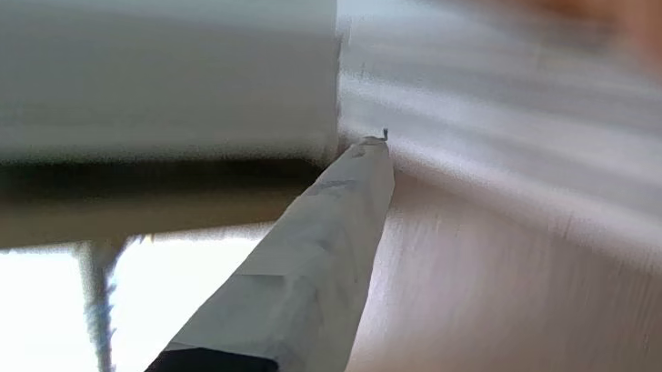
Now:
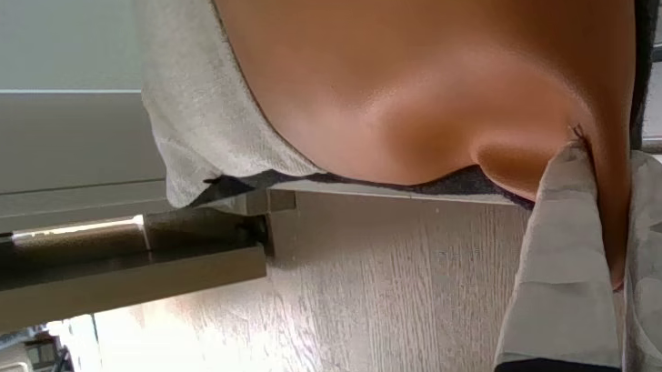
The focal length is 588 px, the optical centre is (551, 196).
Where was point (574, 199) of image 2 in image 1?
moved
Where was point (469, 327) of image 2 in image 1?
[597, 352]
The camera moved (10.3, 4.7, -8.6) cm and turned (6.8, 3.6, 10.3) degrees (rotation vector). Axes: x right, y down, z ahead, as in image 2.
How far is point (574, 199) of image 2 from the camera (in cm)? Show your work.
Match in image 1: it moved, so can't triangulate
Estimated depth: about 11.7 cm
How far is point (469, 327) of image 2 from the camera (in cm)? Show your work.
Match in image 1: (597, 352)
Lens distortion: small
Without the rotation = (597, 352) rotated by (-6.8, -3.6, -10.3) degrees = (596, 420)
Shift in x = 596 - 469 = 127 px
Pixels from centre = 596 - 551 = 45 px
Depth = (focal length * move right - pixels from centre * move ahead) / shift = (588 * 10.3 - 45 * (-8.6)) / 127 = (6056.4 - (-387)) / 127 = 6443.4 / 127 = 50.7 cm
